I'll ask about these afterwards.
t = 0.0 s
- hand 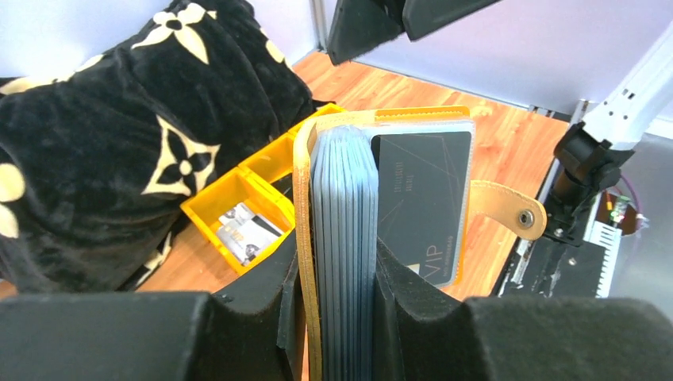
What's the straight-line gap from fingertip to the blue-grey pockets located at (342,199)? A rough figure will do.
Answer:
Approx. 6 cm.
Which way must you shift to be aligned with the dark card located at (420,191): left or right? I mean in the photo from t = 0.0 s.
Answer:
Right.
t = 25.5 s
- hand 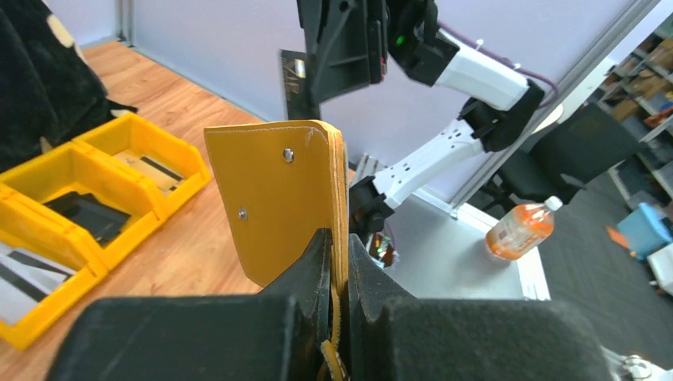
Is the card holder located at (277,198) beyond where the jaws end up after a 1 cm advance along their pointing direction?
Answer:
Yes.
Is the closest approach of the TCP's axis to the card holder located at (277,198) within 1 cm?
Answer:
No.
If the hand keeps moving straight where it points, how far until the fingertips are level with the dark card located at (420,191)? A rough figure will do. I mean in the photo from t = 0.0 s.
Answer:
Approx. 2 cm.
